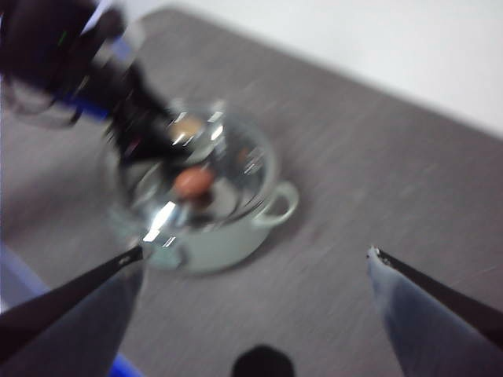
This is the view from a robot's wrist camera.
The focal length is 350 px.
**Question:** Is the egg at (192, 183) rightward of where the gripper currently is?
1) No
2) Yes
**Answer:** 1

**Question:** Along the approach vector, what's the offset from the TCP to the egg at (192, 183)?
1) 209 mm
2) 675 mm
3) 376 mm
4) 1213 mm
**Answer:** 3

**Question:** Estimate how much forward motion is left before the fingertips draw level with the pot at (213, 244).
1) 272 mm
2) 171 mm
**Answer:** 1

**Question:** How far should you strafe to line up with the pot at (213, 244)?
1) right by 55 mm
2) left by 55 mm
**Answer:** 2

